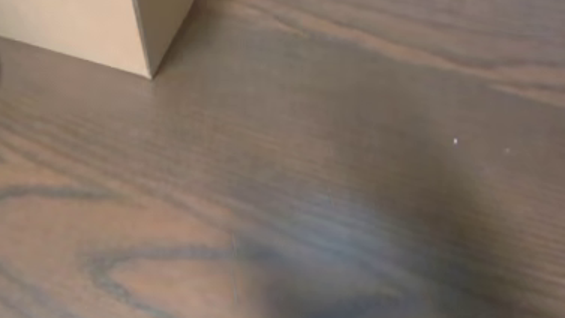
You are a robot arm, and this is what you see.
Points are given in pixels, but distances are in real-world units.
Euclidean distance point (352, 50) to point (159, 35): 14.8 cm.
range point (104, 60) to point (134, 308): 18.4 cm.
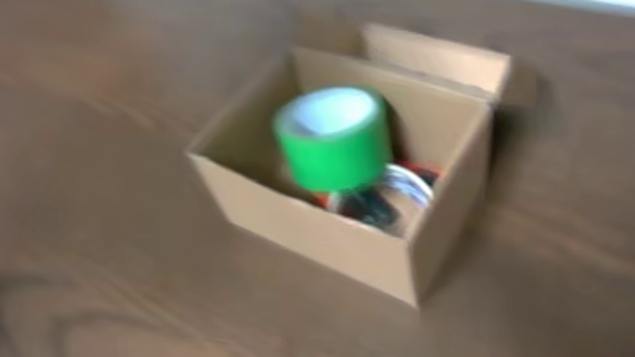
Euclidean distance point (0, 271) to point (42, 341): 9.9 cm.
range point (249, 13) to point (492, 179): 40.7 cm.
